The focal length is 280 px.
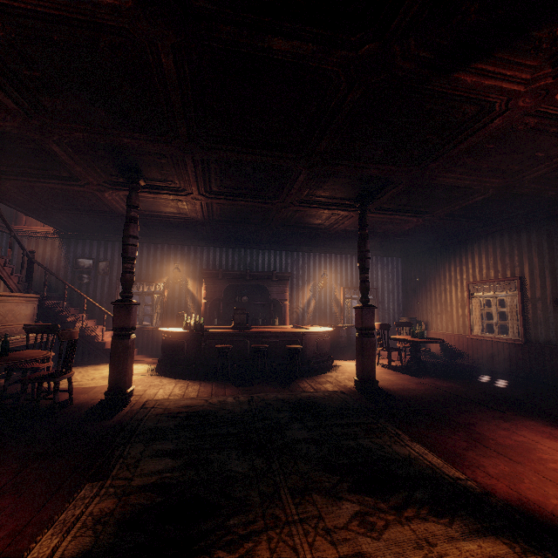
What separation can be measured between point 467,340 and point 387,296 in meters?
3.44

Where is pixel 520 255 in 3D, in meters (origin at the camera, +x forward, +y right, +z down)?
(7.01, 6.06, -0.60)

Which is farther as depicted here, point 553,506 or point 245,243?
point 245,243

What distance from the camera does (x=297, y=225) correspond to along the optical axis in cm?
798

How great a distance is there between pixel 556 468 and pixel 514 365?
5182 mm

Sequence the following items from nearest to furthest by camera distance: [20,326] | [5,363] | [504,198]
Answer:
[5,363] < [504,198] < [20,326]

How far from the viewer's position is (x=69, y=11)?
2262mm

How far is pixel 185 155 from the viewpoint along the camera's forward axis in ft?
14.4

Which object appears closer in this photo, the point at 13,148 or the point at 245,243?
the point at 13,148

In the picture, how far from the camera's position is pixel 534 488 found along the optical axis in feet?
8.27

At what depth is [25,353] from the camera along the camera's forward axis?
14.6 ft

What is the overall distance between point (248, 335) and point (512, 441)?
5.33m

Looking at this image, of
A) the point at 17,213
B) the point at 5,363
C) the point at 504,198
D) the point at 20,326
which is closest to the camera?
the point at 5,363

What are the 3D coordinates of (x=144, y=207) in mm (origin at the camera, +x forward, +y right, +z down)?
(6746, -3257, -1718)

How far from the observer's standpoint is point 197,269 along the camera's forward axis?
9.91 meters

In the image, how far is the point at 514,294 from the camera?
7055 mm

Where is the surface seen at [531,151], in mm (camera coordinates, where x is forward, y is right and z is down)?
(4129, 3735, -1890)

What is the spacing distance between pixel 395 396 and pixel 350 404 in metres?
1.12

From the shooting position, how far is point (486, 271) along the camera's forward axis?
7.90 meters

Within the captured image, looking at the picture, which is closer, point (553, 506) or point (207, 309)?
point (553, 506)

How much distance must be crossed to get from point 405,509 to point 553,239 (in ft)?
23.6

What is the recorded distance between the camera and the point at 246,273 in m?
9.70

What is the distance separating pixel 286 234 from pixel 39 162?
6034mm
